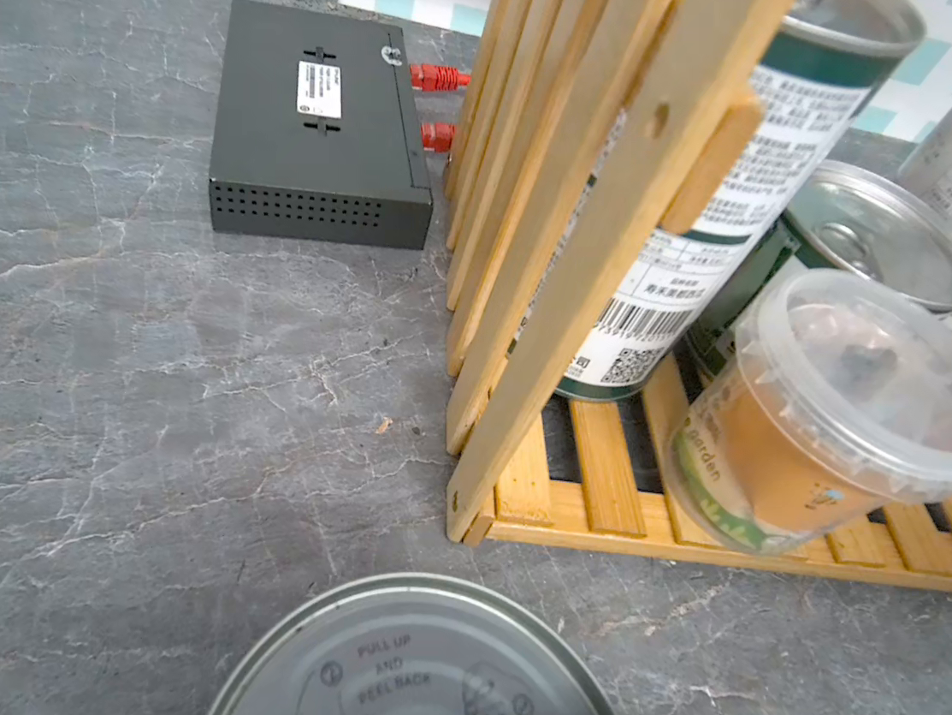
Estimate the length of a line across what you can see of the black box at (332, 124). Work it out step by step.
Physical size ≈ 9.7 cm
Edges: (216, 114), (418, 132)
Size in pixels = √((418 - 216)² + (132 - 114)²) = 203 px
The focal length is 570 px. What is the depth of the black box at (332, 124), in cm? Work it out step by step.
Depth = focal length × physical size / size in pixels = 570 × 9.7 / 203 = 27.2 cm
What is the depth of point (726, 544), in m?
0.195
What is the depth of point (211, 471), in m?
0.199
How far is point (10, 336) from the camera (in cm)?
21.3
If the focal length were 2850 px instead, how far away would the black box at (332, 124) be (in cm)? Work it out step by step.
Depth = focal length × physical size / size in pixels = 2850 × 9.7 / 203 = 136.2 cm
